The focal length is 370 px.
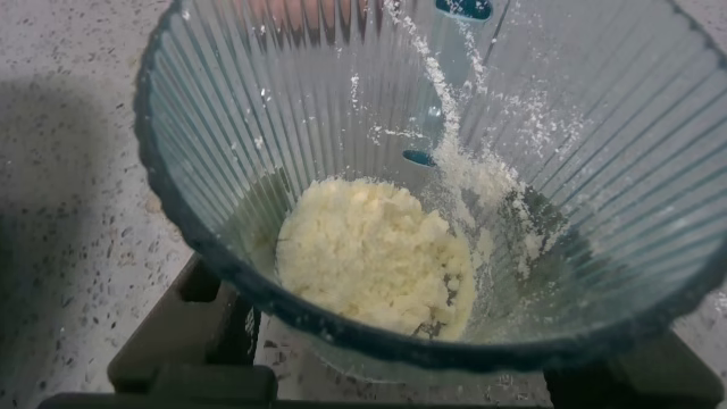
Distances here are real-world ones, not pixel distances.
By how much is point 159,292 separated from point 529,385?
154 mm

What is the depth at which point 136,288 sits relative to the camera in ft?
0.51

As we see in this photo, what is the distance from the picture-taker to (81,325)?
0.15 m

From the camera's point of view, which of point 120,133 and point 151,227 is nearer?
point 151,227

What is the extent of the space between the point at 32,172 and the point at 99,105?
47 mm

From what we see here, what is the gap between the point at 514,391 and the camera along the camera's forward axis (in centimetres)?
14.0

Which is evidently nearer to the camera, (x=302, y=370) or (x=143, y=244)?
(x=302, y=370)

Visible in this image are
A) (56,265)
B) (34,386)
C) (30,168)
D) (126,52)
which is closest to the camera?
(34,386)

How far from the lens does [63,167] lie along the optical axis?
0.18 m

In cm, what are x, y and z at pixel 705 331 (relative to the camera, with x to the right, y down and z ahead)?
(14.3, 5.1, 15.2)

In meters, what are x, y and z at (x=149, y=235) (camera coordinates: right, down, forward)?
(-0.095, 0.012, 0.165)

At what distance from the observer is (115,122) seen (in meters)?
0.19

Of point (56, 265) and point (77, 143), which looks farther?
point (77, 143)

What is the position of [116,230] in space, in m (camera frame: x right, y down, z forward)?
(-0.111, 0.010, 0.165)

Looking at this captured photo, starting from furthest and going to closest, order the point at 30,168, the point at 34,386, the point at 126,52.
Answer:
1. the point at 126,52
2. the point at 30,168
3. the point at 34,386

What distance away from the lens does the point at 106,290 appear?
15.4cm

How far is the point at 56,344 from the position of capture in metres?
0.14

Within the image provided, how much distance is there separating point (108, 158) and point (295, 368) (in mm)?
139

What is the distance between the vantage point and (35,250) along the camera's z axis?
16.0 centimetres

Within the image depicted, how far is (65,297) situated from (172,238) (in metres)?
0.05

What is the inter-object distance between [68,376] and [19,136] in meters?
0.13

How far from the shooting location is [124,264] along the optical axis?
15.9 cm
